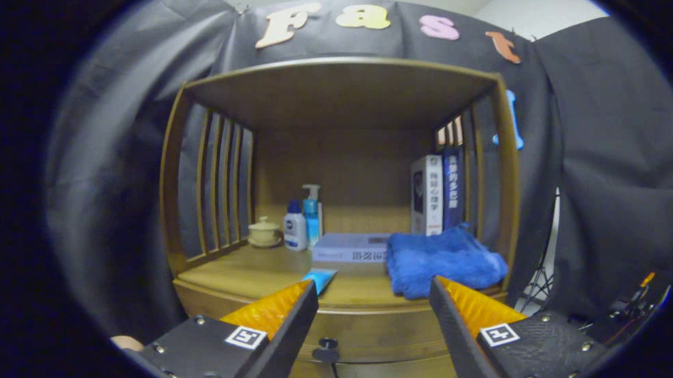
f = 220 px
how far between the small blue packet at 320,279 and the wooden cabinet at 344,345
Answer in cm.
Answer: roughly 12.9 centimetres
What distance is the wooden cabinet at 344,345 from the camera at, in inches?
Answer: roughly 9.7 inches
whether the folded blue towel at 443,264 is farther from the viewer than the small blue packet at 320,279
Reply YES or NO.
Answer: NO
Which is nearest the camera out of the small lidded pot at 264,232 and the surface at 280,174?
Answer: the small lidded pot at 264,232
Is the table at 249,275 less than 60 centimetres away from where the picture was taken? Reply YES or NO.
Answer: YES
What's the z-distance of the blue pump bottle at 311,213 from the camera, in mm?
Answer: roughly 548 millimetres
